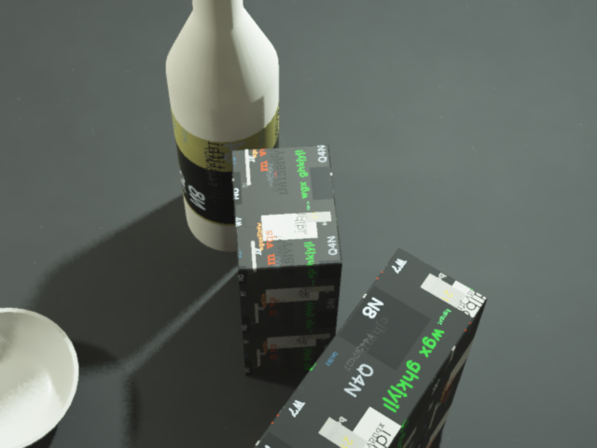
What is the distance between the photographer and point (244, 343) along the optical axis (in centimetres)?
77.8

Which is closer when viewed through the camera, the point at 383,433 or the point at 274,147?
the point at 383,433

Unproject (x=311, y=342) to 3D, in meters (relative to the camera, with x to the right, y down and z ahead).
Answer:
(0.009, 0.084, 0.785)

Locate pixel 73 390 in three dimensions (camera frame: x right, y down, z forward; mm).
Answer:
(-160, 118, 784)

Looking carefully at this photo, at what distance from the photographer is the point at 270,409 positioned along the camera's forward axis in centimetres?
81.4

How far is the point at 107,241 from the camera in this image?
88.7cm

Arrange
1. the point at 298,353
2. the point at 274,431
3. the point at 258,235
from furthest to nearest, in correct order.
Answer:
the point at 298,353 → the point at 258,235 → the point at 274,431

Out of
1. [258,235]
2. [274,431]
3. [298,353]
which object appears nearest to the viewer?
[274,431]

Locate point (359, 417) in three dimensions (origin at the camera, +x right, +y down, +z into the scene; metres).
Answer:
(0.033, 0.104, 0.591)

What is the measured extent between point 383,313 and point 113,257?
0.323m

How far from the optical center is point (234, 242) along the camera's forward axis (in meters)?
0.871

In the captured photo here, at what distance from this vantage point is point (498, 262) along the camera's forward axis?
88.1cm

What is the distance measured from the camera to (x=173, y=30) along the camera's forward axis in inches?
39.55

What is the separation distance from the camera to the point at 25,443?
763 millimetres

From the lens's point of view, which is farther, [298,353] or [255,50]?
[298,353]

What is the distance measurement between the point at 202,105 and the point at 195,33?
50mm

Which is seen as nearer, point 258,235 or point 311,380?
point 311,380

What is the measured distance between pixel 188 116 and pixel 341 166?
0.713 ft

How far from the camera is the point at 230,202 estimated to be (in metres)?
0.821

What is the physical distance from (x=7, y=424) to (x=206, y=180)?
22.8cm

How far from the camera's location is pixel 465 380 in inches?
32.59

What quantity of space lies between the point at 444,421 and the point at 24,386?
30.9 centimetres

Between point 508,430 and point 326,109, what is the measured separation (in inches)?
12.64
